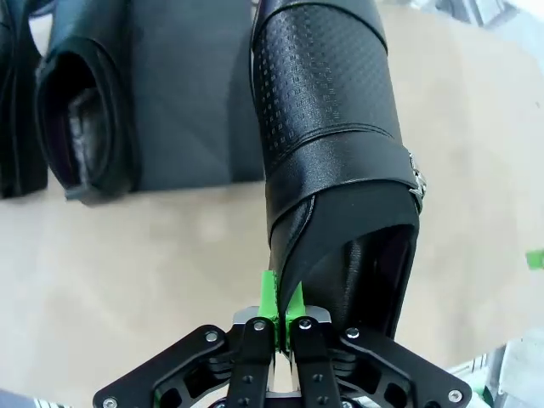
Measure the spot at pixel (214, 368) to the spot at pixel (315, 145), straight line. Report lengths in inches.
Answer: ~3.5 in
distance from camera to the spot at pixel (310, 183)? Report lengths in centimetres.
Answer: ~10.8 cm
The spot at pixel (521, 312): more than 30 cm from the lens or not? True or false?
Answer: true
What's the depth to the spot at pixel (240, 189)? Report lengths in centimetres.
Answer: ~35.7 cm
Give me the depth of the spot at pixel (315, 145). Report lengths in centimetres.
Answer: ~11.1 cm
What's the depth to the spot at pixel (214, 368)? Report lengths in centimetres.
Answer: ~9.6 cm
